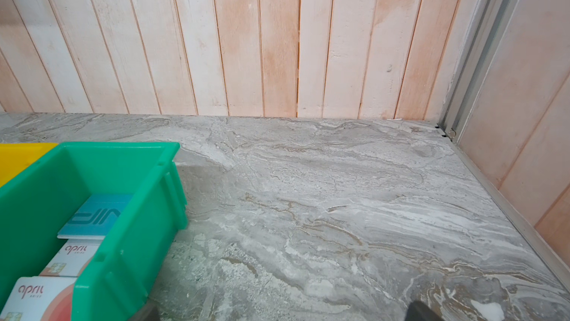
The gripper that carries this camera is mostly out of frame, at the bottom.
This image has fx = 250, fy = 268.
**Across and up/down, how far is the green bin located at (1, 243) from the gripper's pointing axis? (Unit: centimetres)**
Go 20.7 cm left and 4.1 cm down.

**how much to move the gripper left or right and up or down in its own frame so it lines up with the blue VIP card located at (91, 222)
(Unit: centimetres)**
You'd move 17.9 cm left and 6.1 cm down.

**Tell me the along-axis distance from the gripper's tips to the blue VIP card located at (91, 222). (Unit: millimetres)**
I'd say 136 mm.

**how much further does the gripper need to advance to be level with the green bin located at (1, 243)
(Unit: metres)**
Approximately 0.085 m.

